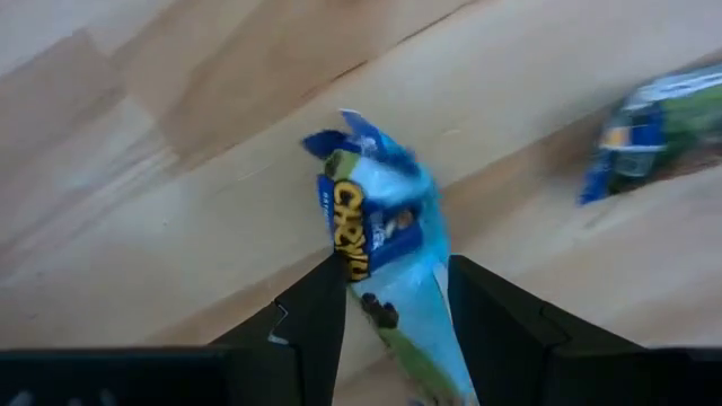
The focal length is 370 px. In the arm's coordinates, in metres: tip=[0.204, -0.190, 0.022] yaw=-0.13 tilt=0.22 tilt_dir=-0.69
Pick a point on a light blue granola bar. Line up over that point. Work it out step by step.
Light blue granola bar: pixel (384, 226)
Where the gripper would land: (395, 264)
Gap right in the picture ≈ -0.004 m
Gap up in the picture ≈ 0.015 m
Picture right, in the arm's axes = (cos(yaw), sin(yaw)) = (cos(-0.13), sin(-0.13)) = (0.992, -0.130)
Picture up, in the arm's axes = (-sin(yaw), cos(yaw)) = (0.130, 0.992)
Move = gap right * picture right + gap up * picture up = -0.004 * (0.992, -0.130) + 0.015 * (0.130, 0.992) = (-0.002, 0.015) m
Target = tip + move = (0.204, -0.190) + (-0.002, 0.015) = (0.202, -0.175) m
Length of the move = sqrt((-0.002)^2 + 0.015^2) = 0.015 m
Lined up before moving (within 0.02 m)? 0.015 < 0.02, so yes
